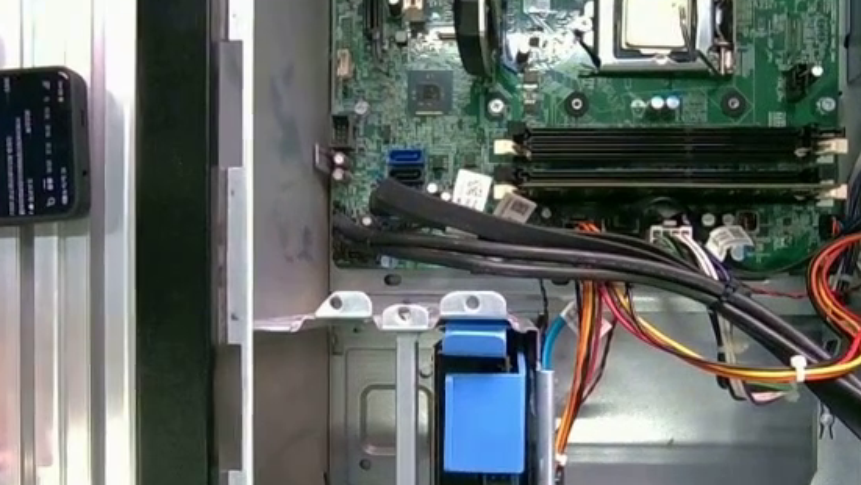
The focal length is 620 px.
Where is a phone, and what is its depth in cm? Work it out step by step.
Pixel: (25, 141)
Opposite edges: (30, 68), (30, 221)
Apparent span = 221 - 68 = 153 px
Actual span ≈ 7.9 cm
Distance = focal length · actual span / apparent span = 620 · 7.9 / 153 = 32.0 cm
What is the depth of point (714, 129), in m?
0.29
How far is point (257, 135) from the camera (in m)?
0.22
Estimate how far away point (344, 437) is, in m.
0.32
